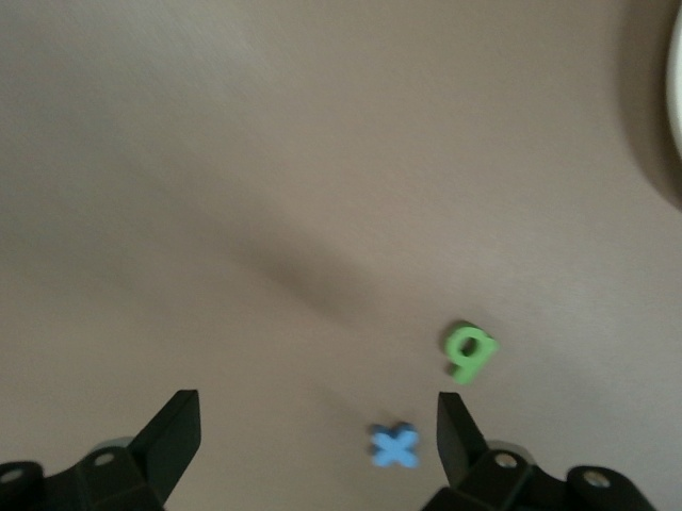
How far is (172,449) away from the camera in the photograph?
127 mm

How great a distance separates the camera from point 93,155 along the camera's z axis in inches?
8.52

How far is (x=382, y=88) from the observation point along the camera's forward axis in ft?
0.69

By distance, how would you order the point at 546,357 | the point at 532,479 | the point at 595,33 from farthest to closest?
the point at 546,357 → the point at 595,33 → the point at 532,479

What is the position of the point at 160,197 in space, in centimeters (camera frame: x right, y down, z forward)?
(-9.9, -3.4, 22.0)

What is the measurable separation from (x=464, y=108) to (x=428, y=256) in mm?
79

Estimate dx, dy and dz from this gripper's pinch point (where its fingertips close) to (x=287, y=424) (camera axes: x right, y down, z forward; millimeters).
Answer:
(-24, 35, 80)

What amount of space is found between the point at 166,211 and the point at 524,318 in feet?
0.68

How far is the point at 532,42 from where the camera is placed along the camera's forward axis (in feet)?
0.68

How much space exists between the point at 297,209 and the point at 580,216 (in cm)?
15.3

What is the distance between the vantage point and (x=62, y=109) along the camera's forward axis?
21.2 cm

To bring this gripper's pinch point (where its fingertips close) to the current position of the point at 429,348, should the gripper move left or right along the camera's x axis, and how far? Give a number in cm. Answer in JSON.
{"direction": "right", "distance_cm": 5.9}

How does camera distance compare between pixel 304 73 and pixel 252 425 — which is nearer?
pixel 304 73

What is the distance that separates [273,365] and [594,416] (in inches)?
7.57

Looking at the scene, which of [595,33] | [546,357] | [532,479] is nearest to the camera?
[532,479]

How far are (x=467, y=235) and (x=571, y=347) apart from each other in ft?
0.30

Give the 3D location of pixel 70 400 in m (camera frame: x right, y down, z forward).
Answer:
(-0.161, 0.083, 0.241)

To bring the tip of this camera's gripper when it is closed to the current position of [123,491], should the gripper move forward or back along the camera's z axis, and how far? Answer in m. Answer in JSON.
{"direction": "back", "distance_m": 0.077}

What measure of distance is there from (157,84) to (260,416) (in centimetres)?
19.2

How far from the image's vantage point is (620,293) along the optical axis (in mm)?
230

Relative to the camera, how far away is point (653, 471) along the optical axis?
250mm

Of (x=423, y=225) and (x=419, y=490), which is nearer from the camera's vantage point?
(x=423, y=225)

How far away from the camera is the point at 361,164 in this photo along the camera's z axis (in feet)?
0.71

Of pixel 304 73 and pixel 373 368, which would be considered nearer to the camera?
pixel 304 73

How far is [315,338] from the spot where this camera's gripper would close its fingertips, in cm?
7.3

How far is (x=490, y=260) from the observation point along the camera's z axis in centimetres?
22.6

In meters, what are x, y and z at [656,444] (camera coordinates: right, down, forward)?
(0.188, 0.111, 0.247)
